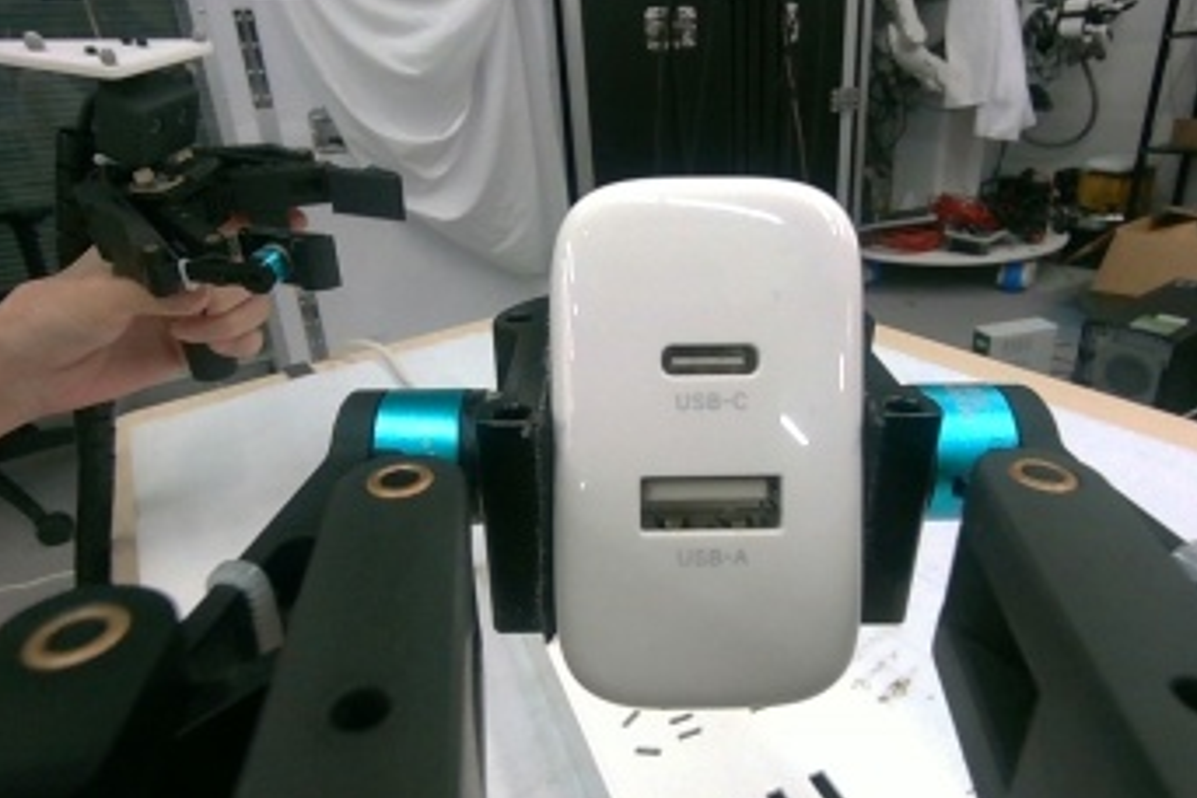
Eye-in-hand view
**Question:** Determine the physical width of the white plug-in charger @ 705,285. Give it in inches.
**Answer:** 1.4

**Question:** Checking: how far is the white plug-in charger @ 705,285 from my camera right now in inches?
**Answer:** 3.5

**Question:** Give an estimate of the overall length of the white plug-in charger @ 705,285. Give it in inches.
**Answer:** 2.4

